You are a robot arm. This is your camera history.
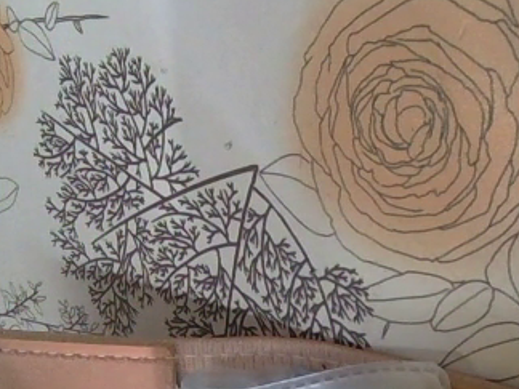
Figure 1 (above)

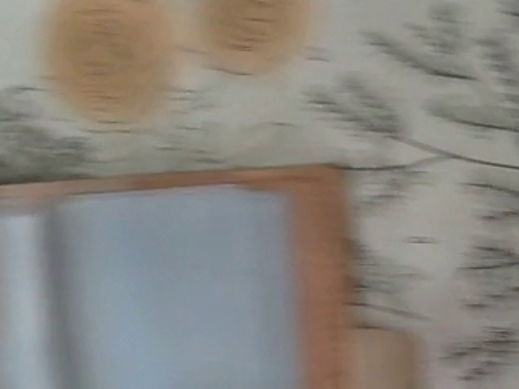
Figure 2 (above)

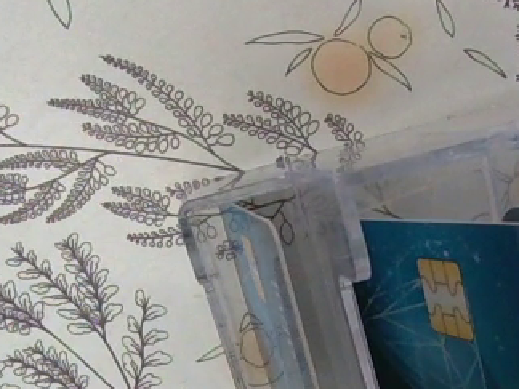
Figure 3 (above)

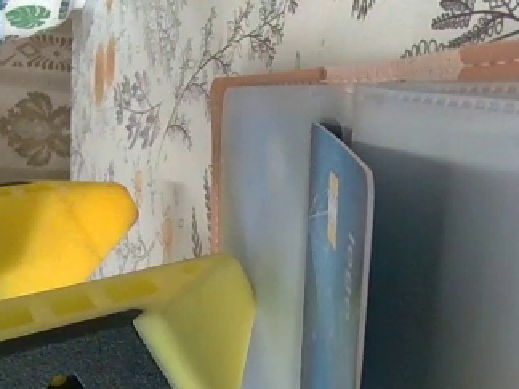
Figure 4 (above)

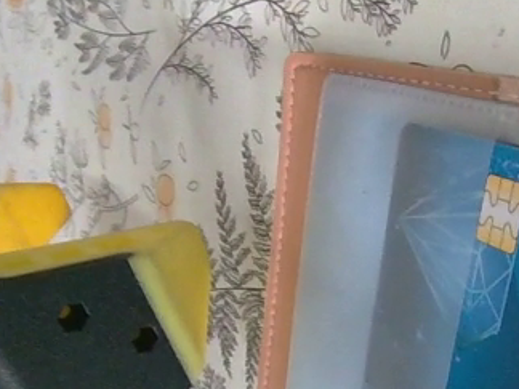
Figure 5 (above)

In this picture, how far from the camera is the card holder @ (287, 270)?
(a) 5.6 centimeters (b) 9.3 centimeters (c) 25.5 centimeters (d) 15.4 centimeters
d
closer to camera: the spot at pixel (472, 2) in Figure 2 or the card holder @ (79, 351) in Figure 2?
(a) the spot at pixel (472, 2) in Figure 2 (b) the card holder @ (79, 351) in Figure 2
a
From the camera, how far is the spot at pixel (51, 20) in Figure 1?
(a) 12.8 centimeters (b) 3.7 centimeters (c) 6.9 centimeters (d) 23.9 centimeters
a
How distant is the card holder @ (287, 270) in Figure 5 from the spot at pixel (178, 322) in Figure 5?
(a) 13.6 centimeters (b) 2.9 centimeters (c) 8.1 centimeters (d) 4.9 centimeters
b
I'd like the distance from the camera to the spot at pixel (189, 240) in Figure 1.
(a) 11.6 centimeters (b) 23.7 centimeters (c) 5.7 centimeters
a
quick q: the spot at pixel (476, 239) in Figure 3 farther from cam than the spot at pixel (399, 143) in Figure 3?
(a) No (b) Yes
a
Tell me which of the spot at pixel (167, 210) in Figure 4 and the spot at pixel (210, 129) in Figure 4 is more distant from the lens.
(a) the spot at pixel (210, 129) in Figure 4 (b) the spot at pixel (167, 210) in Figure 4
b
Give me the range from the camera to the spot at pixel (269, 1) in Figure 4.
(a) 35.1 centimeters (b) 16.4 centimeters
b
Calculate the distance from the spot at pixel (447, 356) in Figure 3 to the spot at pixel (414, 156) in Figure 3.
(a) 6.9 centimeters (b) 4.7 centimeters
b
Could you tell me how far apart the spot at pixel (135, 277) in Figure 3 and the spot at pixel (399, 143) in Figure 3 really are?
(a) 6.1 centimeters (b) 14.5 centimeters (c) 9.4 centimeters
a
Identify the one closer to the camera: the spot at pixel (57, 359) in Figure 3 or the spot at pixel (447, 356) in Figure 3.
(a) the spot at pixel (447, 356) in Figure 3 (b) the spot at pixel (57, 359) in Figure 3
a
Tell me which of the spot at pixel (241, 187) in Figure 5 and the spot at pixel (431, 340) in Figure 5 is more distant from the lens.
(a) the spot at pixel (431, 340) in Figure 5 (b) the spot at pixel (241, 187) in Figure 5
b
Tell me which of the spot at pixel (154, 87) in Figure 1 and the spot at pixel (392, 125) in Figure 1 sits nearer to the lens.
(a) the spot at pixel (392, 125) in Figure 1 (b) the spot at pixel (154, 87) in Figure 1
a
